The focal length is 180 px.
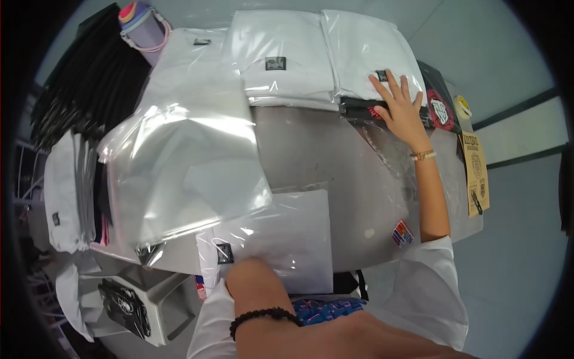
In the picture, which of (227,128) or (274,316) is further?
(227,128)

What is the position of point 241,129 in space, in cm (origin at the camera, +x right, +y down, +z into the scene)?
(-9.8, -11.1, 32.3)

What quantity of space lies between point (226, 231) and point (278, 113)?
260 mm

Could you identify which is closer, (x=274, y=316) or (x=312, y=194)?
(x=274, y=316)

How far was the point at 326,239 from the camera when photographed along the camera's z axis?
13.27 inches

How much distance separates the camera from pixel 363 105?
1.094 feet

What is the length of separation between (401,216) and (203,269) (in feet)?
1.465

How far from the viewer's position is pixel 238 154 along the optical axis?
1.064ft

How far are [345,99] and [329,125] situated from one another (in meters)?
0.070

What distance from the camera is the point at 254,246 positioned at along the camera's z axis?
31.5 centimetres

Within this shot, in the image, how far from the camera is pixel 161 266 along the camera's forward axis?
0.308m

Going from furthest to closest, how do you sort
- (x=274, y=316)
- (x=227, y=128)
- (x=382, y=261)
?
(x=382, y=261), (x=227, y=128), (x=274, y=316)

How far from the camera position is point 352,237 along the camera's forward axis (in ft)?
1.201

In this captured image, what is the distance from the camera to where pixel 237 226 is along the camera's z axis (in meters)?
0.317

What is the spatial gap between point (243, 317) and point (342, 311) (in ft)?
0.661

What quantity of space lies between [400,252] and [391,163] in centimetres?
21.5

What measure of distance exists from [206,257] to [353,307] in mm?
279

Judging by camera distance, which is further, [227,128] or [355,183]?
[355,183]

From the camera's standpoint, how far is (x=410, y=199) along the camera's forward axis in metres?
0.377

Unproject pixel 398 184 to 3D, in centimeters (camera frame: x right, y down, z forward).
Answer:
(24.7, -1.1, 38.0)

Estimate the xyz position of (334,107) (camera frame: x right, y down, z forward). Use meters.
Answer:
(0.081, -0.161, 0.333)

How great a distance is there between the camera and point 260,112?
0.362m

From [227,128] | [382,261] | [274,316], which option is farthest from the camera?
[382,261]
